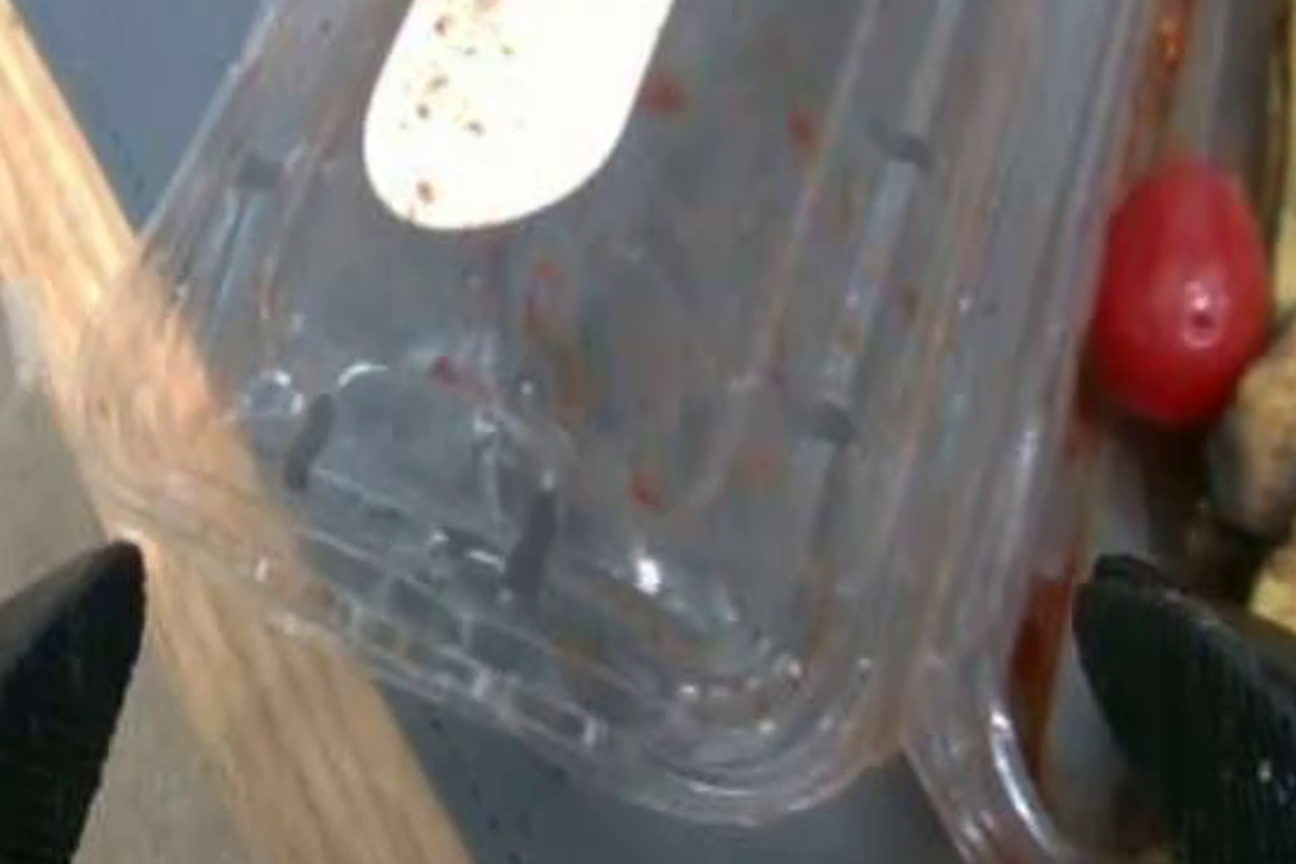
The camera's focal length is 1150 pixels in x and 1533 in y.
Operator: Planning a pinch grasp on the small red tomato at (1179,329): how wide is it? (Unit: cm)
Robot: 1.9 centimeters.
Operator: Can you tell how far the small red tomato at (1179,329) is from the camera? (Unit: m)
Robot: 0.139 meters.
